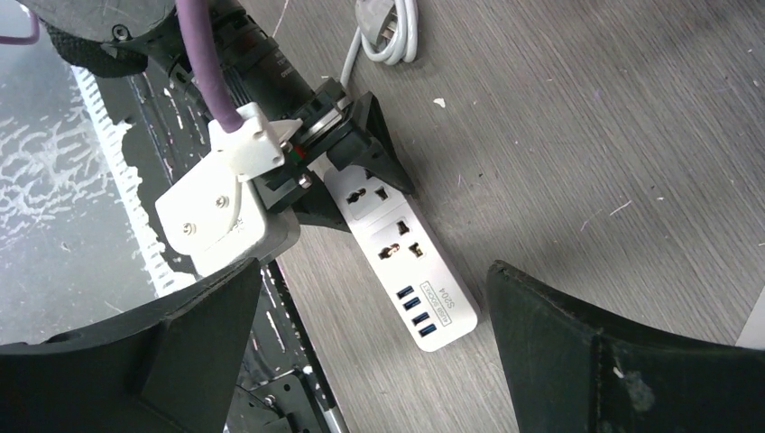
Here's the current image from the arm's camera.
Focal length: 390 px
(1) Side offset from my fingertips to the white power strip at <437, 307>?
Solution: 4.5 cm to the right
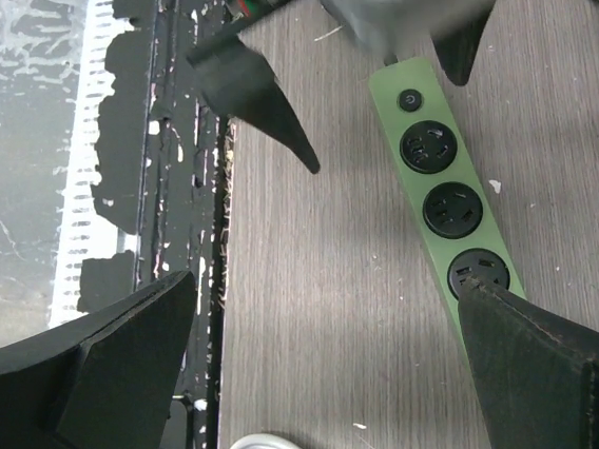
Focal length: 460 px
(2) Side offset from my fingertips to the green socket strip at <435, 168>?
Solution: 6.9 cm to the right
